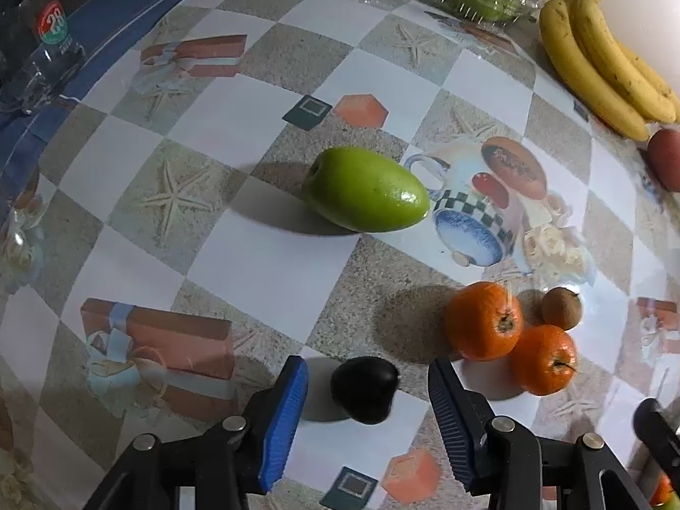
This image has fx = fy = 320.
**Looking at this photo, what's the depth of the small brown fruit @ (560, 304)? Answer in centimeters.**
Around 14.6 cm.

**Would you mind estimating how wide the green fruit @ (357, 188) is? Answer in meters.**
Just about 0.035 m.

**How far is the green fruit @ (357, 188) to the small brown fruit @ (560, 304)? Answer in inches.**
Roughly 4.8 in in a straight line.

